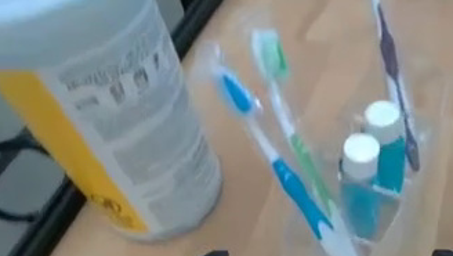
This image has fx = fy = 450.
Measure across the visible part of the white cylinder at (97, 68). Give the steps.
Physical size ≈ 10.0 cm
Edges: (29, 127), (161, 15)
Size in the image = √((161 − 29)² + (127 − 15)²) = 173 px
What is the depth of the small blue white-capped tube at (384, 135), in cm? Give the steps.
Physical size ≈ 6.1 cm
Edges: (379, 102), (394, 192)
Size in the image = √((394 − 379)² + (192 − 102)²) = 91 px
Distance = focal length × physical size ÷ size in the image = 450 × 6.1 ÷ 91 = 30.2 cm
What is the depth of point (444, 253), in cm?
10.2
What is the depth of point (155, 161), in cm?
29.8
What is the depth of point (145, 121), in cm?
27.2
